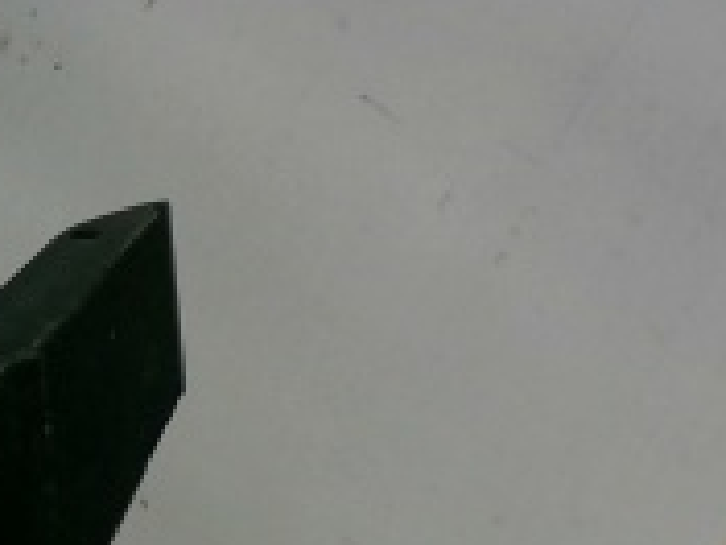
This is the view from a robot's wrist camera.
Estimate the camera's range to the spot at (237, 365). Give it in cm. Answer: ~32.6 cm
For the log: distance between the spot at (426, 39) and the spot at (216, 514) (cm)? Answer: ~18.4 cm
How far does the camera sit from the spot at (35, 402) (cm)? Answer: ~7.3 cm
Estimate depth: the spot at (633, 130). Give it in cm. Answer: ~29.4 cm
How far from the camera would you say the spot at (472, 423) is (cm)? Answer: ~31.3 cm
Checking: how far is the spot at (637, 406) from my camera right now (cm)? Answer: ~30.3 cm
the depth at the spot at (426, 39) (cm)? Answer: ~30.3 cm
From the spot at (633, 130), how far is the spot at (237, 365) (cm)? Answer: ~16.0 cm
